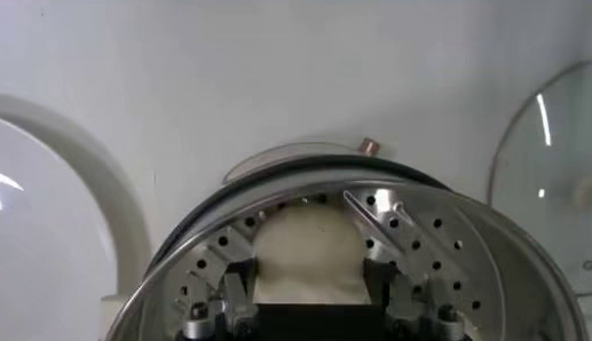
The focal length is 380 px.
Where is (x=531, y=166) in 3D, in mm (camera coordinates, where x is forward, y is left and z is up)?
(436, -271, 4)

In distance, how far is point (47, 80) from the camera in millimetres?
368

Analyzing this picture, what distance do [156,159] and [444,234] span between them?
0.934 ft

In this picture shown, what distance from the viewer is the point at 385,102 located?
1.341ft

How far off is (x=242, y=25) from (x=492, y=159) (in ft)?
1.022

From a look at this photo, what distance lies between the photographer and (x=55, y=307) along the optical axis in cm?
39.7

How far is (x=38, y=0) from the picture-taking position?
35.6cm

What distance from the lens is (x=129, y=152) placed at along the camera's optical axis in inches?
15.27

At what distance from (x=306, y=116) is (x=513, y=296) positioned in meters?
0.247

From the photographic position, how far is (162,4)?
0.370 meters

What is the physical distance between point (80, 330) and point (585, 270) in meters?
0.599

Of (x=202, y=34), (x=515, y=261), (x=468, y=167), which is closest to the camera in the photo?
(x=515, y=261)

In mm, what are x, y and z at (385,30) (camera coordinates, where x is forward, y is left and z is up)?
(399, -93, 145)

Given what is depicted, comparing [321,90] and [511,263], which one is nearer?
[511,263]

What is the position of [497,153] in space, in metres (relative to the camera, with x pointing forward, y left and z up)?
(0.430, -0.228, 0.019)

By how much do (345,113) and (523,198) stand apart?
0.235m

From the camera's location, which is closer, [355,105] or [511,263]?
[511,263]

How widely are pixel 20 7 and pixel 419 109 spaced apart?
0.406m

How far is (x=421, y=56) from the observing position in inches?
16.02

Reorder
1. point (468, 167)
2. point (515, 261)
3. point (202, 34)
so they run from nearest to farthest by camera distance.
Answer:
1. point (515, 261)
2. point (202, 34)
3. point (468, 167)

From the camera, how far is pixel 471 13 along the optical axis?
0.407 m

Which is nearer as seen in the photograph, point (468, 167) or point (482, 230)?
point (482, 230)

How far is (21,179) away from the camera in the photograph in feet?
1.217
